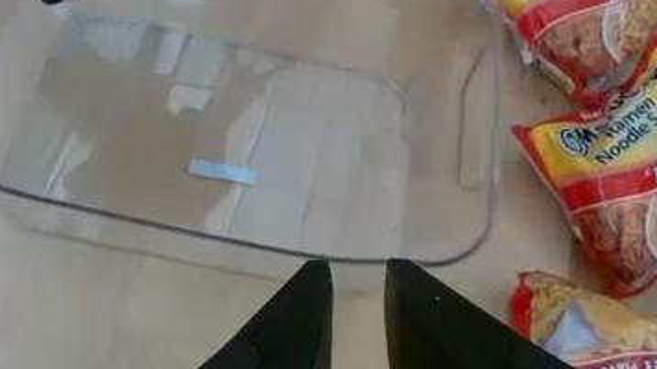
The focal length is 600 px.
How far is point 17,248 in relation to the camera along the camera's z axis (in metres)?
0.31

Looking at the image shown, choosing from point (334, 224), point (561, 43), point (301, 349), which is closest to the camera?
point (301, 349)

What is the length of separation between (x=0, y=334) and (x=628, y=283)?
0.34 m

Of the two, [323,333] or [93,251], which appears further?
[93,251]

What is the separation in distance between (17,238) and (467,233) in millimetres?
257

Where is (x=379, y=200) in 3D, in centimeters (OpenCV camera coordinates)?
(3.0, 0.9, 36.3)

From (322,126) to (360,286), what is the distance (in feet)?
0.34

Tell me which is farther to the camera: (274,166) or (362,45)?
(362,45)

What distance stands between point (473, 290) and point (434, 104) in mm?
124

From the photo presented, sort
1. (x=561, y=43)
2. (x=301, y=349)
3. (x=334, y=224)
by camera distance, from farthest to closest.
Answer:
1. (x=561, y=43)
2. (x=334, y=224)
3. (x=301, y=349)

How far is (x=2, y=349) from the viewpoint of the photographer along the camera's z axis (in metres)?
0.29

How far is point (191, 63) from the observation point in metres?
0.38

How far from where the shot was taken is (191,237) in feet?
1.09

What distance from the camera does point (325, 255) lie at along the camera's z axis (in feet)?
1.12

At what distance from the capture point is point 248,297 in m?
0.33

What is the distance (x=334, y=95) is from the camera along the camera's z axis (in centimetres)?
38.6

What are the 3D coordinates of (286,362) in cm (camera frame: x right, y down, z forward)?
(-0.5, 2.0, 6.7)

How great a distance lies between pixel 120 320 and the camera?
1.009 feet

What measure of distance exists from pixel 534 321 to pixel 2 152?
30.7 cm

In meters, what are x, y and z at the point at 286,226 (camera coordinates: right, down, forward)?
(-0.025, 0.024, 0.345)

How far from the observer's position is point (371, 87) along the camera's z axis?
1.291ft

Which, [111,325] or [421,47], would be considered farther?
[421,47]

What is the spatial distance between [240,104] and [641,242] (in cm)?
24.8
